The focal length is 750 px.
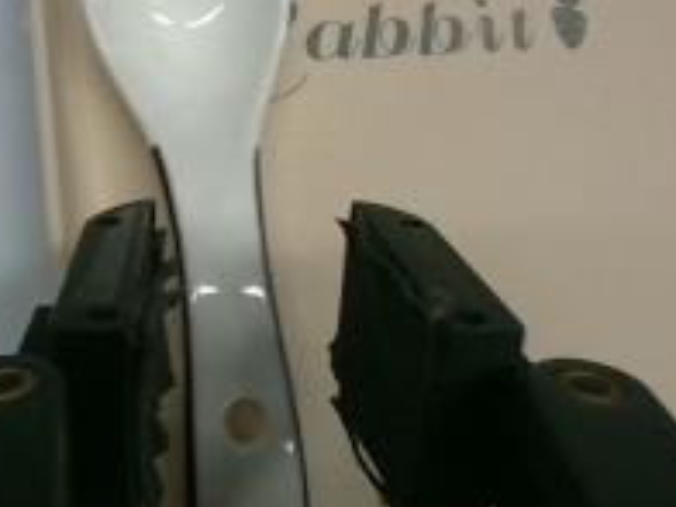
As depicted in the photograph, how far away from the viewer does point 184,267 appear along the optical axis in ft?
0.36

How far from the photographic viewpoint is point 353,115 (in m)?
0.16

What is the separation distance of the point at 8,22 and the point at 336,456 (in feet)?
0.38

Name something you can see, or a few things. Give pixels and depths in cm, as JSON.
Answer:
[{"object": "white spoon", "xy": [212, 153], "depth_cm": 12.5}]

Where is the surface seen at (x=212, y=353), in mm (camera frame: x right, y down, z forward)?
(-18, 14, 104)

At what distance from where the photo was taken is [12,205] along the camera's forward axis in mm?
132

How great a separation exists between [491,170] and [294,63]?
0.05 meters

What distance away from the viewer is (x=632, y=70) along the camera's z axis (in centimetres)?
18.7

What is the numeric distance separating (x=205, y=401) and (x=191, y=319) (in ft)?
0.04

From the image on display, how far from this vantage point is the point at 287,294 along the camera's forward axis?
0.12 metres

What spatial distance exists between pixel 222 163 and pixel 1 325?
0.05 meters

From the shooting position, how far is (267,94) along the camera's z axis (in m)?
0.14

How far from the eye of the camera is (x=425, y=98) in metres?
0.17

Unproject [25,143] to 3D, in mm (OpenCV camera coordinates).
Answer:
(-61, -22, 139)

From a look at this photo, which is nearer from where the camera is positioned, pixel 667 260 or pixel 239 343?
pixel 239 343

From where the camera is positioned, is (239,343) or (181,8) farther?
(181,8)

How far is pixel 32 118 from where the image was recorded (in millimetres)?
143

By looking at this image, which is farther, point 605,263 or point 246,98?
point 605,263
